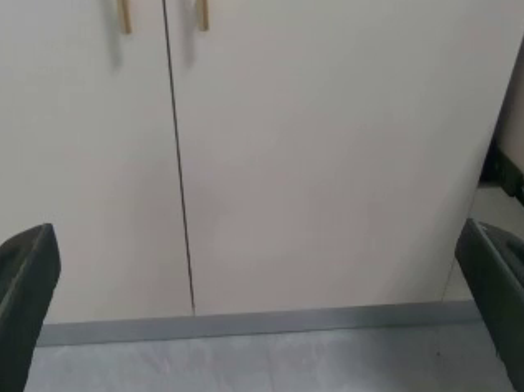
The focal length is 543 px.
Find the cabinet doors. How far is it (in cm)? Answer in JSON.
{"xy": [322, 126], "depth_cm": 69.8}
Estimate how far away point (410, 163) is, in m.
0.744
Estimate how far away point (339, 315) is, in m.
1.025
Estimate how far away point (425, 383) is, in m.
0.947
